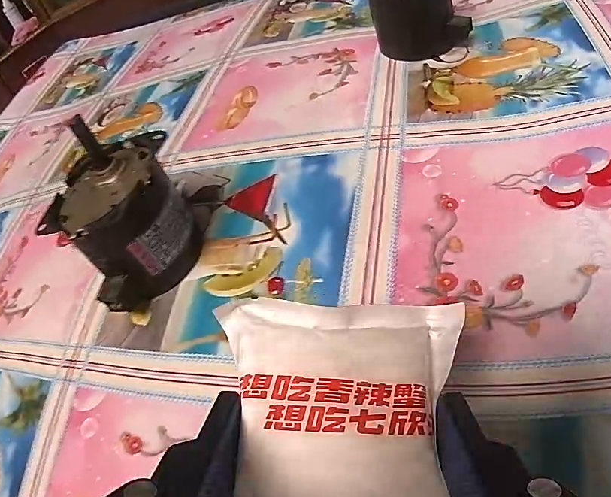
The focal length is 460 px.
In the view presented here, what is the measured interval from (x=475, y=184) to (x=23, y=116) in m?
0.53

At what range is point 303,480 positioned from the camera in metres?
0.10

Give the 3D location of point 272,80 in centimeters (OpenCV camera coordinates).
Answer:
(-2.6, -12.8, 33.4)

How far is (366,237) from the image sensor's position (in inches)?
8.25

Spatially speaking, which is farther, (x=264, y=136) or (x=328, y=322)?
(x=264, y=136)

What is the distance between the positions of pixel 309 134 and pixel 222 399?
195 millimetres

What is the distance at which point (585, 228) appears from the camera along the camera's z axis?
170mm

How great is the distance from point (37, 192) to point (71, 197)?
0.630 feet

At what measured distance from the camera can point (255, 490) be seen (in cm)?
10.1

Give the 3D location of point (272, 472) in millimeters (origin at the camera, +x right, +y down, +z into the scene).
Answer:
(-9, 54, 103)

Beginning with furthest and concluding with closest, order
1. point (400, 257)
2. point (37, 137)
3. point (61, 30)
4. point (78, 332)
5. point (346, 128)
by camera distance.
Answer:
point (61, 30), point (37, 137), point (346, 128), point (78, 332), point (400, 257)

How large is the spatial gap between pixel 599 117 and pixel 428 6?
0.13 m

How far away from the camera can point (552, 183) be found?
0.19 meters

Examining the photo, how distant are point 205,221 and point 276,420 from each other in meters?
0.16

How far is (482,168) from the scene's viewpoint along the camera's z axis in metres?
0.21

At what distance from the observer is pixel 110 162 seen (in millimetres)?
206

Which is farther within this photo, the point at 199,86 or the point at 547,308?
the point at 199,86

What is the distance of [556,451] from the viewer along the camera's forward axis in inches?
4.94

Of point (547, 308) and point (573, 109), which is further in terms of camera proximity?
point (573, 109)

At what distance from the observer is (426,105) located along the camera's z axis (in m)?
0.26

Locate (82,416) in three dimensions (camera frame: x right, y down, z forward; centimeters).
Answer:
(-10.9, 7.8, 19.4)

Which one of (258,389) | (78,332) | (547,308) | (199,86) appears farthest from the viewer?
(199,86)

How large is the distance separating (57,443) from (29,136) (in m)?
0.39
